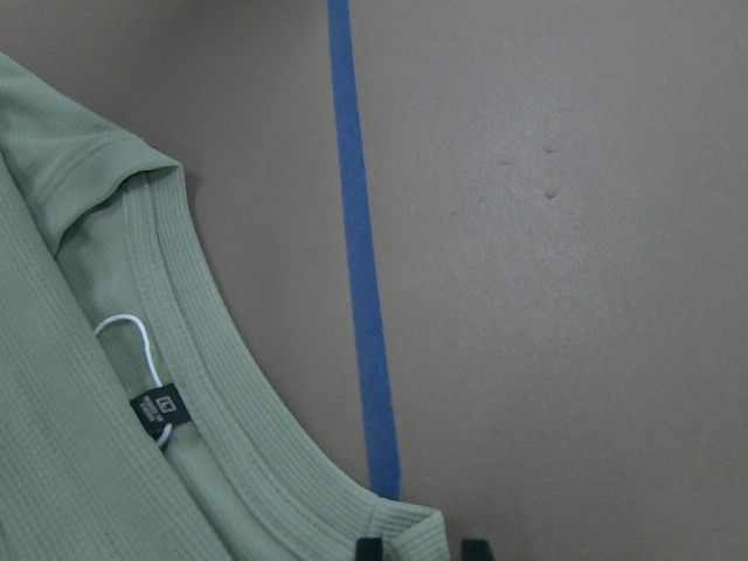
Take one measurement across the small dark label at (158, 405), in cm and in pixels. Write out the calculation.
Actual size ≈ 1.3 cm
Edges: (150, 390), (168, 423)
Apparent size = √((168 - 150)² + (423 - 390)²) = 38 px
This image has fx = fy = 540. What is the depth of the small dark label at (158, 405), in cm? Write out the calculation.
Distance from the camera = focal length · actual size / apparent size = 540 · 1.3 / 38 = 18.5 cm
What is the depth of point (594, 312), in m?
0.19
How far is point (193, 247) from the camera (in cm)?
20.5
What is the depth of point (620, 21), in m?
0.24
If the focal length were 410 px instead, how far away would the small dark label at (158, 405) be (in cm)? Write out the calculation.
Distance from the camera = focal length · actual size / apparent size = 410 · 1.3 / 38 = 14.0 cm
